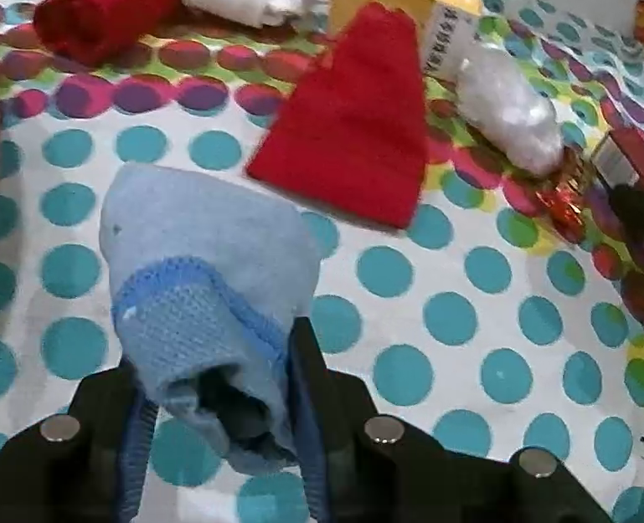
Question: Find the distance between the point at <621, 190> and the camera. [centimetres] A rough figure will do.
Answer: 25 cm

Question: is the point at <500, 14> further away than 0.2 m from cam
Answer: yes

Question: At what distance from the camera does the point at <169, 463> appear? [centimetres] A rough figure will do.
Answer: 15 cm

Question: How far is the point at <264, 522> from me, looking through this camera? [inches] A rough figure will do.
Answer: 6 in

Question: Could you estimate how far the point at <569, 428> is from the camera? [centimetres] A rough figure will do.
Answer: 19 cm

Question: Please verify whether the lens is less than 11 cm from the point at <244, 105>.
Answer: no

